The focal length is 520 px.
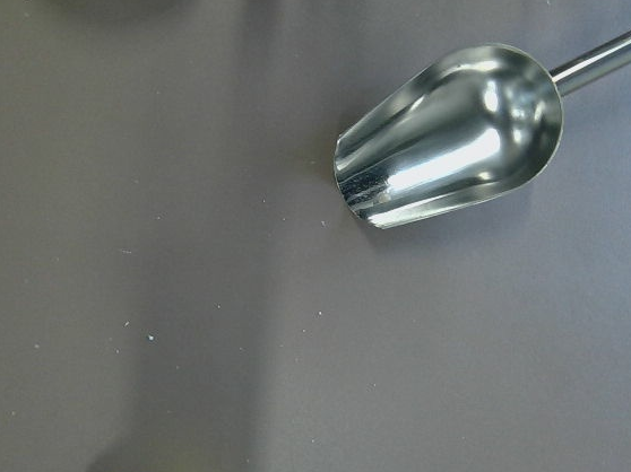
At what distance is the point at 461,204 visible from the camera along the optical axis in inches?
13.42

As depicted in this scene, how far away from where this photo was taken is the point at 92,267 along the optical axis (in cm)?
36.8

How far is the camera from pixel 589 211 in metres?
0.36

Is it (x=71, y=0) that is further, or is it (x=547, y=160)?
(x=71, y=0)

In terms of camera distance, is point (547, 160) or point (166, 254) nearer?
point (547, 160)

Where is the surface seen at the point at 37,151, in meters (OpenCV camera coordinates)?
(-0.196, -0.060, 0.371)

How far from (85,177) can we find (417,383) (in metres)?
0.27

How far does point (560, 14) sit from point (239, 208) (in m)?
0.27

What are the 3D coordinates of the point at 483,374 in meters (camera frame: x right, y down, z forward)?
(0.115, 0.095, 0.358)

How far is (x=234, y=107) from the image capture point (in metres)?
0.37

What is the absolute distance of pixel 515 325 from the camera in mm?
359

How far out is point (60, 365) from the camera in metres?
0.37

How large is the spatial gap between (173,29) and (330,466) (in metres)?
0.33

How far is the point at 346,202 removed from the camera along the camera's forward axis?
0.36m

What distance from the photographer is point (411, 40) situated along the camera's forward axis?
36.8cm

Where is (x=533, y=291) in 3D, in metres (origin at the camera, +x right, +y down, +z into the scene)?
(0.150, 0.039, 0.359)

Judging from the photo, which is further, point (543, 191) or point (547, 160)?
point (543, 191)

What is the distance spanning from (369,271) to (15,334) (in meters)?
0.25

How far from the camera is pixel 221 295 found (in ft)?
1.20

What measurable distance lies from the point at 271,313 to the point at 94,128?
182 mm

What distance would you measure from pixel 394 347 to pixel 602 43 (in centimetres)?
26.0
